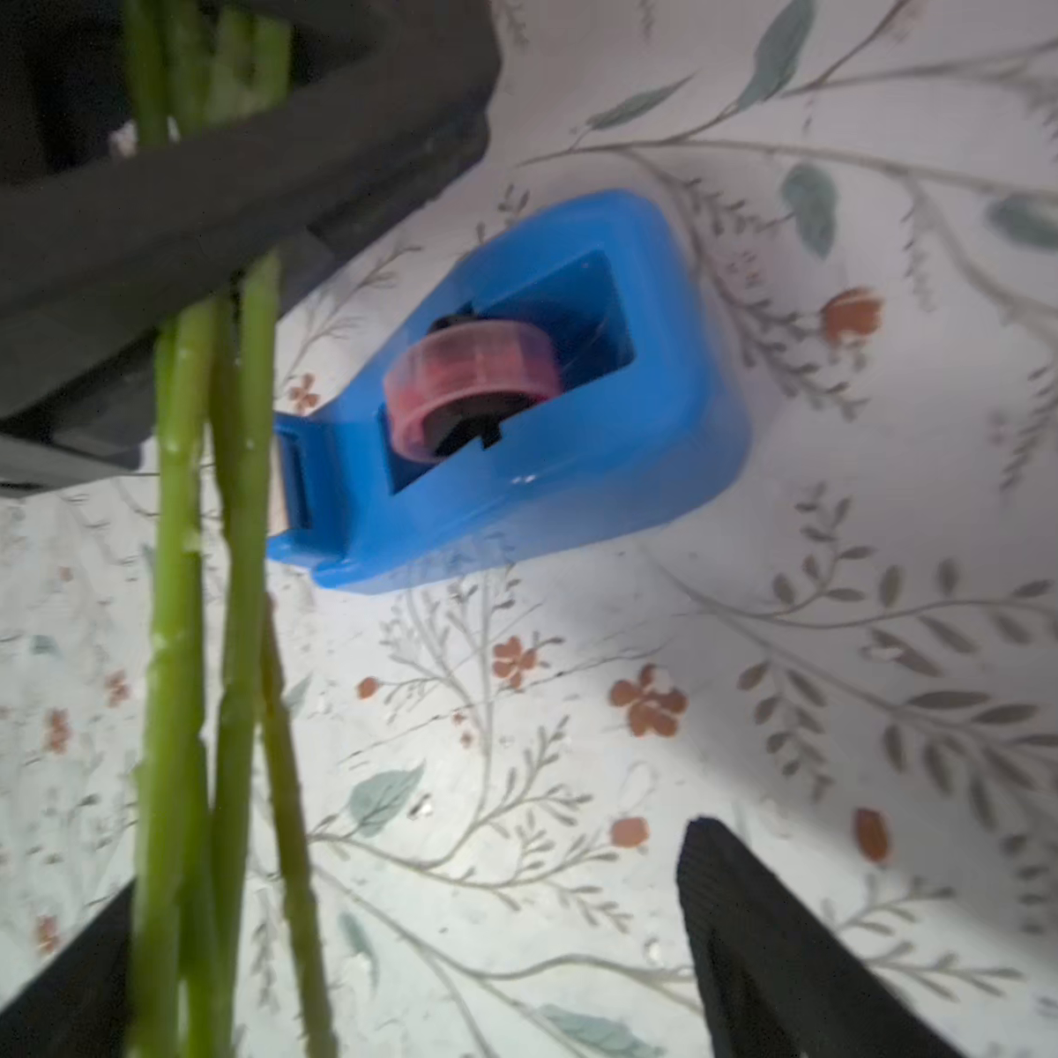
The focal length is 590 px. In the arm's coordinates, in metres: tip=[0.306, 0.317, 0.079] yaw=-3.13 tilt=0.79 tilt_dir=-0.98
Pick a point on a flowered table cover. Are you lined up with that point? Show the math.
Flowered table cover: pixel (953, 659)
Going straight down, the gripper lands at: (580, 774)
Offset right in the picture ≈ 0.076 m
Offset up in the picture ≈ 0.029 m
Picture right, in the arm's axes = (cos(yaw), sin(yaw)) = (cos(-3.13), sin(-3.13)) = (-1.000, -0.012)
Picture up, in the arm's axes = (-sin(yaw), cos(yaw)) = (0.012, -1.000)
Move = offset right × picture right + offset up × picture up = 0.076 × (-1.000, -0.012) + 0.029 × (0.012, -1.000) = (-0.076, -0.030) m
Goal = tip + move = (0.306, 0.317) + (-0.076, -0.030) = (0.230, 0.287) m
Distance to move = √((-0.076)² + (-0.030)²) = 0.082 m
Lined up (within 0.02 m)? 0.082 ≥ 0.02, so no
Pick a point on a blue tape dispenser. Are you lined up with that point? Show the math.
Blue tape dispenser: pixel (536, 424)
Going straight down, the gripper lands at: (580, 774)
Offset right in the picture ≈ 0.009 m (as if seen from straight overhead; perspective puts the point's pixel left of the landing spot)
Offset up in the picture ≈ 0.070 m
Picture right, in the arm's axes = (cos(yaw), sin(yaw)) = (cos(-3.13), sin(-3.13)) = (-1.000, -0.012)
Picture up, in the arm's axes = (-sin(yaw), cos(yaw)) = (0.012, -1.000)
Move = offset right × picture right + offset up × picture up = 0.009 × (-1.000, -0.012) + 0.070 × (0.012, -1.000) = (-0.008, -0.070) m
Goal = tip + move = (0.306, 0.317) + (-0.008, -0.070) = (0.298, 0.247) m
Distance to move = √((-0.008)² + (-0.070)²) = 0.070 m
Lined up (within 0.02 m)? 0.070 ≥ 0.02, so no
